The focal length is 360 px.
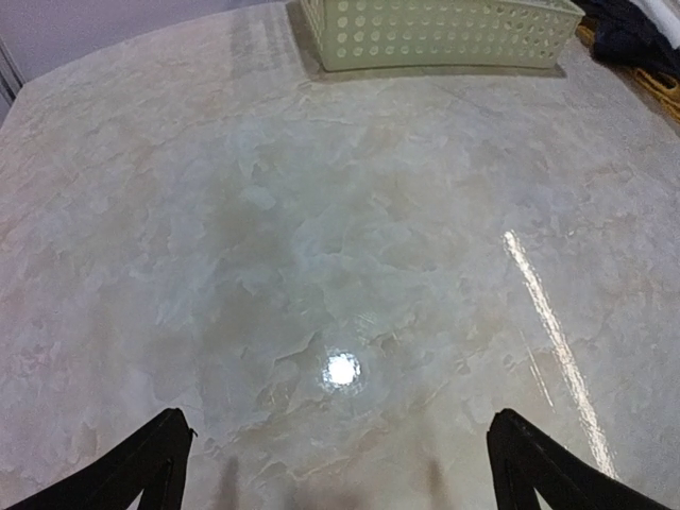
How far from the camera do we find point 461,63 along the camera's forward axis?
0.313m

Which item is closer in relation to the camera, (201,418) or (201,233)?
(201,418)

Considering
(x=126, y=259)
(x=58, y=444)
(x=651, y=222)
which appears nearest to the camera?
(x=58, y=444)

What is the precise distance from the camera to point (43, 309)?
0.620 feet

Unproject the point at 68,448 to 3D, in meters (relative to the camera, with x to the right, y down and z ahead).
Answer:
(-0.156, 0.116, 0.147)

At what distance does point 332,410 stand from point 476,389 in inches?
3.03

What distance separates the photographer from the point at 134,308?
19.3 cm

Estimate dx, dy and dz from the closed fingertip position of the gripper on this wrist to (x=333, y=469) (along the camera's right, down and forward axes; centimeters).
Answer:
(-0.3, 5.4, 6.1)

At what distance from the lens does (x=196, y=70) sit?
0.315 m

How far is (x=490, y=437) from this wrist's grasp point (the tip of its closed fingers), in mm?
47

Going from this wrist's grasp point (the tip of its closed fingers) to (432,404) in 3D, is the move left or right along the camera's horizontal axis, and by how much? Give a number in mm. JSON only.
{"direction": "right", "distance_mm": 49}

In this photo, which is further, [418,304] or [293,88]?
[293,88]

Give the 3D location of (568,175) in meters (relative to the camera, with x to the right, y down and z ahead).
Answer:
(0.189, -0.060, 0.250)

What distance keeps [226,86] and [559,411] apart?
35.6 cm

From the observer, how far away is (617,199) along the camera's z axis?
0.241 m

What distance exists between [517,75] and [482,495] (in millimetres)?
373

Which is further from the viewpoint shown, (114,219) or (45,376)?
(114,219)

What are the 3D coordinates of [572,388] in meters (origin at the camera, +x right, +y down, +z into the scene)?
(0.137, 0.081, 0.170)

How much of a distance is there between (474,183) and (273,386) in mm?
187

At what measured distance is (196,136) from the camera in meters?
0.265

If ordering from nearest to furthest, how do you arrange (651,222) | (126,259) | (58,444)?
(58,444), (126,259), (651,222)

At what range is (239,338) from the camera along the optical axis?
187mm

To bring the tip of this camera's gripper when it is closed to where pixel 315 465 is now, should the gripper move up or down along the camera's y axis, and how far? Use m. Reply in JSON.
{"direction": "down", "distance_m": 0.052}

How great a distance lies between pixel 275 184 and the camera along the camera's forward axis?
0.239m

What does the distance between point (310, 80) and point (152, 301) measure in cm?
22.7

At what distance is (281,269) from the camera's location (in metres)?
0.207

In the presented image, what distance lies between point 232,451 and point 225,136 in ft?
0.720
